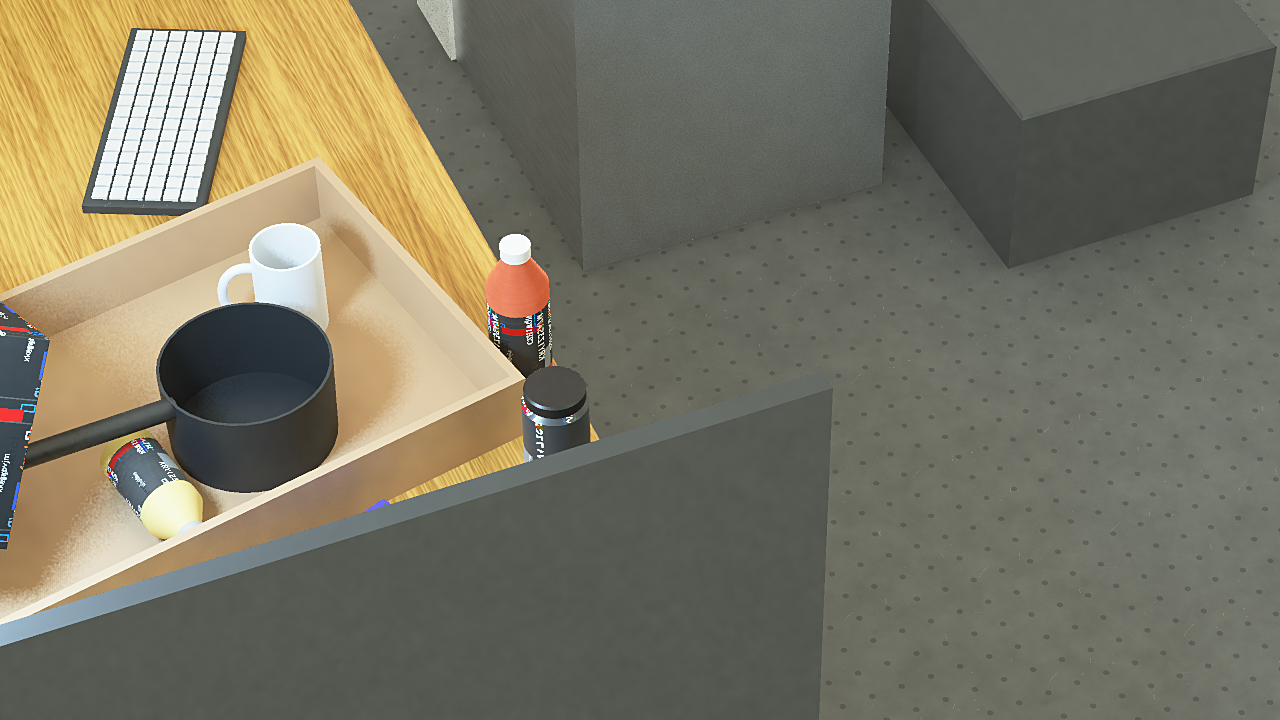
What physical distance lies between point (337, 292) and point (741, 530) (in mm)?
868

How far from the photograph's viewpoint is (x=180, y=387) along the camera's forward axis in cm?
307.1

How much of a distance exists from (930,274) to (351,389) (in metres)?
1.376

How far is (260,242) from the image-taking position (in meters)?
3.128

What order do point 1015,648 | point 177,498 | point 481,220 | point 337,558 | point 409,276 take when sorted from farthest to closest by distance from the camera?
point 481,220 → point 1015,648 → point 409,276 → point 177,498 → point 337,558

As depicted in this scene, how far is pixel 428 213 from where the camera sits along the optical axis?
329.9 centimetres

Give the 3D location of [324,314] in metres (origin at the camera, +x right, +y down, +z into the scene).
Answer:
(-0.319, -0.046, 3.156)

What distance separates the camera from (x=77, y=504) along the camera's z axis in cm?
300.1

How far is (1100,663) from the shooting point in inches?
149.30

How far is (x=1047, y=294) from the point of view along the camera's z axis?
4260 millimetres

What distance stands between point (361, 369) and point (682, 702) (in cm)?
68.9

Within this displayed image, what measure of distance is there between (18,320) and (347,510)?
0.368 meters

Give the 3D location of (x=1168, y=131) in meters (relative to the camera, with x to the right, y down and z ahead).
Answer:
(0.717, -0.310, 4.236)

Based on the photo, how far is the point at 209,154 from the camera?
10.992ft

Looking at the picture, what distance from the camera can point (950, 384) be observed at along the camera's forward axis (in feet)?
13.577

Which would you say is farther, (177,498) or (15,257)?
(15,257)

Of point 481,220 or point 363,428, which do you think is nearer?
point 363,428
